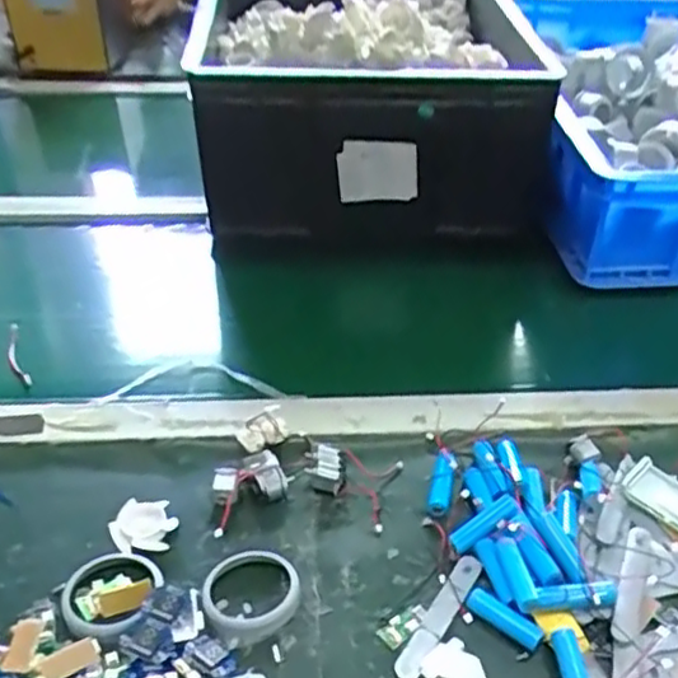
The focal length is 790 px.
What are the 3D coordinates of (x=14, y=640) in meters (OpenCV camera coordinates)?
(-0.184, 0.172, 0.450)

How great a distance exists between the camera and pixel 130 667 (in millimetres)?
434

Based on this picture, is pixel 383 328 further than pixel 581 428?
Yes

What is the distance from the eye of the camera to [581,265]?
2.507 feet

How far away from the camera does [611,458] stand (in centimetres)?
56.1

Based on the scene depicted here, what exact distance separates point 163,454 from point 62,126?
720mm

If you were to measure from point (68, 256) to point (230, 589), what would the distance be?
0.500 m

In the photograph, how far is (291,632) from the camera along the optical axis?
1.496 feet

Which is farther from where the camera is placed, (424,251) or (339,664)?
(424,251)

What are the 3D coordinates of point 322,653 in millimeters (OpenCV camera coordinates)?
(-10, 183, 449)

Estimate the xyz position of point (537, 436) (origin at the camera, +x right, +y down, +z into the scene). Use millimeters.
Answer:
(149, 73, 579)

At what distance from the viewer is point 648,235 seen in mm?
721

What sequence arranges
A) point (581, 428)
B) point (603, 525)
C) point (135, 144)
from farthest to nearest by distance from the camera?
point (135, 144) > point (581, 428) > point (603, 525)

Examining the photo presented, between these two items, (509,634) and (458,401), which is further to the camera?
(458,401)

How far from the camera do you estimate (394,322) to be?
2.736 feet

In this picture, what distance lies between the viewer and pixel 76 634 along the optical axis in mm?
456

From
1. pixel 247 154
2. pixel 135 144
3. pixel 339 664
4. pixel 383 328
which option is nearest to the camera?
pixel 339 664

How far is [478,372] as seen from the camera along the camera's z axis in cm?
83.8

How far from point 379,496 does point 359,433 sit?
0.065 meters

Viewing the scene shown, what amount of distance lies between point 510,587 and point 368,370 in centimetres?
39.7

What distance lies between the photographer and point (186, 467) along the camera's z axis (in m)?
0.562

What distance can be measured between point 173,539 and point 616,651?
11.19 inches

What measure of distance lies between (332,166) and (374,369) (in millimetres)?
213
